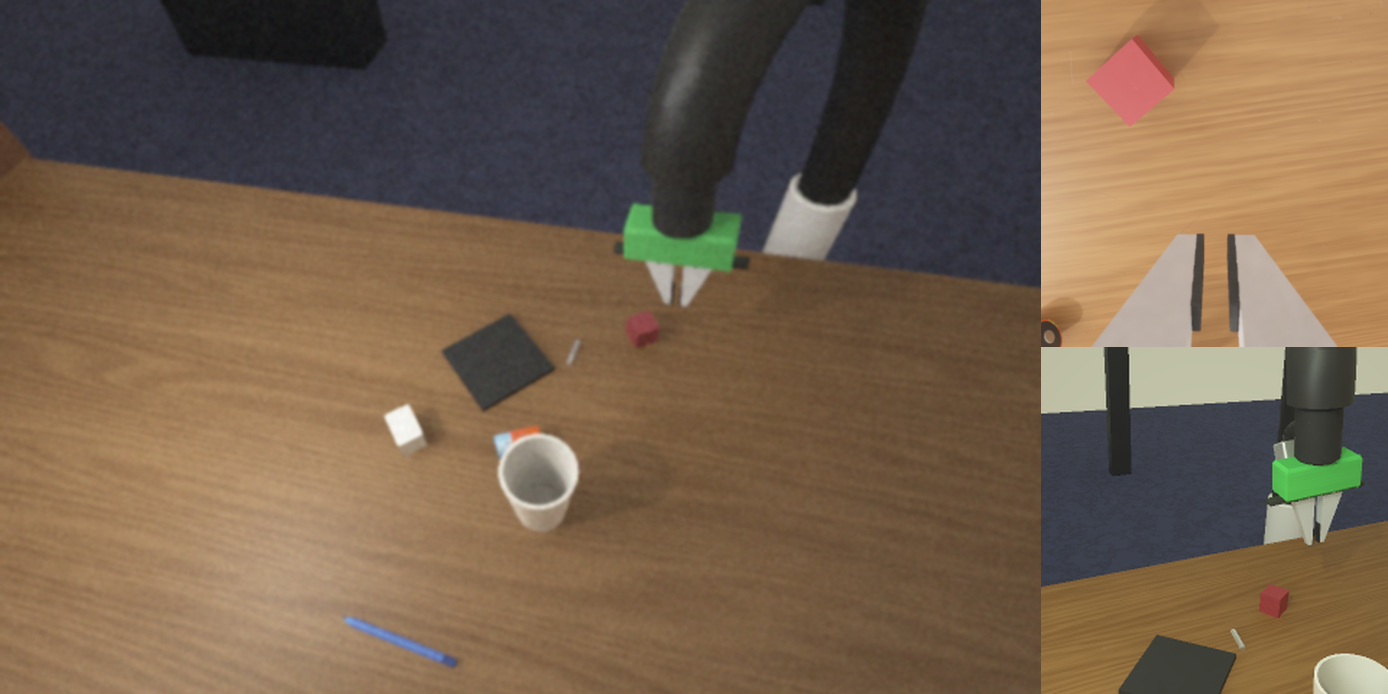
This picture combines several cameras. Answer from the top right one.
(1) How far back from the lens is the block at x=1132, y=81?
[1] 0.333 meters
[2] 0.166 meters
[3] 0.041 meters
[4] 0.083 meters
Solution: 2
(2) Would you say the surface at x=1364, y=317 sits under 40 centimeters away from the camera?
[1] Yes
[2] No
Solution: 1
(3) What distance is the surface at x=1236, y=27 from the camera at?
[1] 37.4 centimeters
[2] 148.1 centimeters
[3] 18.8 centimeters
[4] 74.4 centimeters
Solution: 3
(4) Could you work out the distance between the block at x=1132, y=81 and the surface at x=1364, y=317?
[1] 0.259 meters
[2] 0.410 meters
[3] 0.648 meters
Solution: 1
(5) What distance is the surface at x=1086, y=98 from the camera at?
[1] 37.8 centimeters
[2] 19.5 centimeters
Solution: 2
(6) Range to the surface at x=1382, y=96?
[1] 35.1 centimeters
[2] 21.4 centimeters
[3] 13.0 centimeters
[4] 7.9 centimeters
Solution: 2
